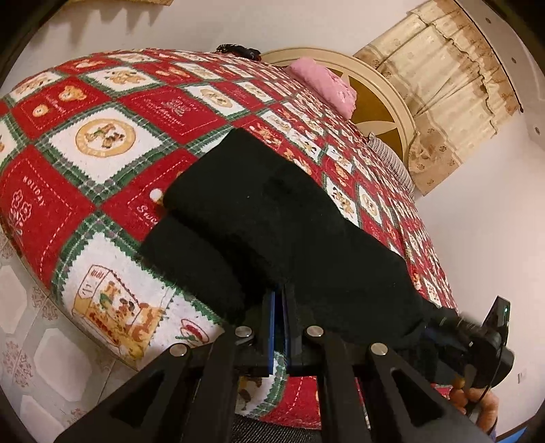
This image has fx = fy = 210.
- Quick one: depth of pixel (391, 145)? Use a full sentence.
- From the viewpoint of this photo, pixel (391, 145) is 61.6 in away.
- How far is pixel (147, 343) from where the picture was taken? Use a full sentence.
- The photo places pixel (147, 343) at a depth of 3.0 in.
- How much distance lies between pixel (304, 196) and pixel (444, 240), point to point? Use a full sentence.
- Pixel (304, 196) and pixel (444, 240) are 91.3 in apart.
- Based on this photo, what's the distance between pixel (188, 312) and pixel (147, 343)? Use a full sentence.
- A straight line from pixel (188, 312) to pixel (147, 343) would be 1.1 in long.
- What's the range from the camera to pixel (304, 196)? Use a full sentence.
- In camera coordinates, pixel (304, 196) has a depth of 6.2 in.
